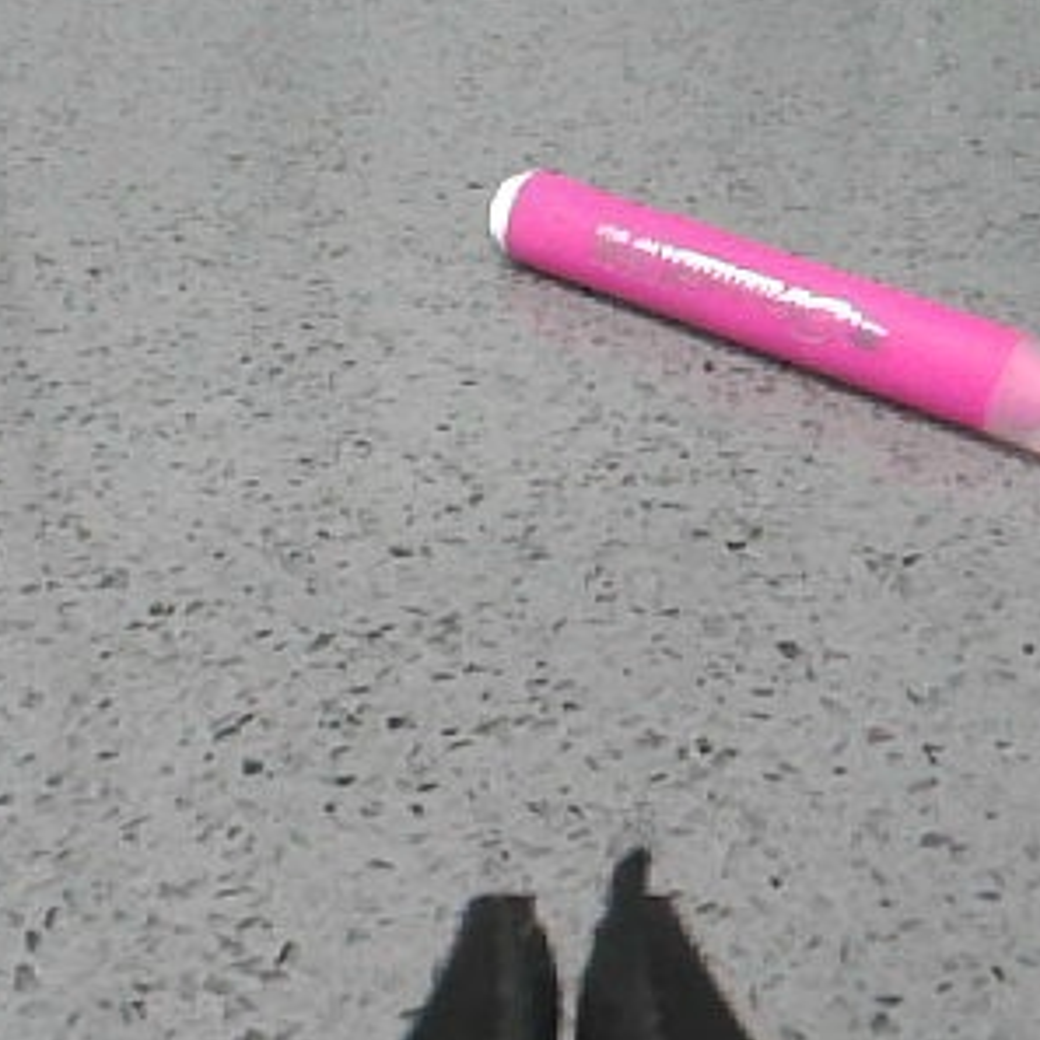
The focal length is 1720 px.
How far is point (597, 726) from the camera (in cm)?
20.3
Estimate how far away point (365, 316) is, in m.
0.287
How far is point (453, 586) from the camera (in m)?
0.226
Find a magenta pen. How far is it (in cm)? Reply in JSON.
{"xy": [866, 337], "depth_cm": 25.9}
